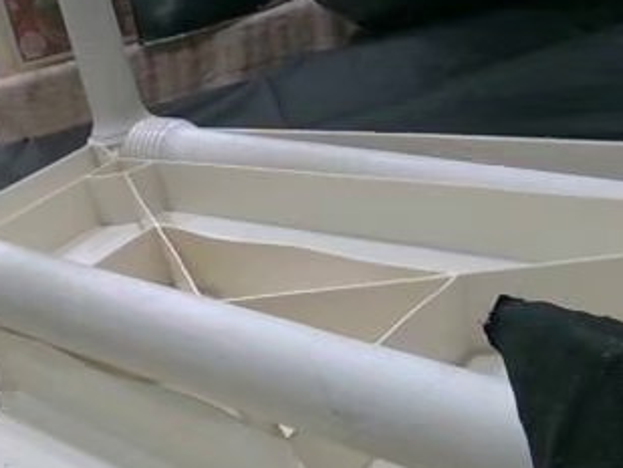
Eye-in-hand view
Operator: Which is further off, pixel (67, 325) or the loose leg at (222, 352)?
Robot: That's pixel (67, 325).
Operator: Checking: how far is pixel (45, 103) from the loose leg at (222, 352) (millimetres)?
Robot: It comes to 954 mm.
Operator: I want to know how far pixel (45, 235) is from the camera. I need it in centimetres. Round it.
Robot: Looks like 47 cm.
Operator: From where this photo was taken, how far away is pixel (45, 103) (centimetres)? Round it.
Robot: It's roughly 109 cm from the lens.
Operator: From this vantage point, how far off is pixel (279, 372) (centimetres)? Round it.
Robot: 21 cm.
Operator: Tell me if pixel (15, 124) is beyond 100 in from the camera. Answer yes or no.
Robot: no
